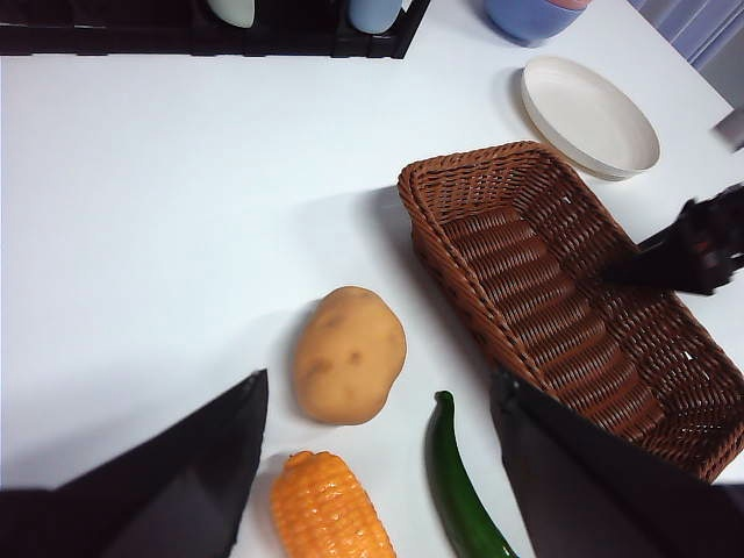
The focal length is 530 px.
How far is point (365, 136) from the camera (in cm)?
51.3
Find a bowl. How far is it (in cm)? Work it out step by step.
Pixel: (528, 20)
Opposite edges: (493, 20), (572, 20)
Apparent size = 572 - 493 = 79 px
Actual size ≈ 10.4 cm
Distance = focal length · actual size / apparent size = 530 · 10.4 / 79 = 69.8 cm
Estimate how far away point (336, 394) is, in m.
0.300
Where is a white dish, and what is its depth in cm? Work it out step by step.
Pixel: (579, 111)
Opposite edges: (524, 71), (651, 166)
Apparent size = √((651 - 524)² + (166 - 71)²) = 159 px
Actual size ≈ 19.7 cm
Distance = focal length · actual size / apparent size = 530 · 19.7 / 159 = 65.7 cm
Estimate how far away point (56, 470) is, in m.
0.275
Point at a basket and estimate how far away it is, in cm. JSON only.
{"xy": [515, 237], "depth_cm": 48.5}
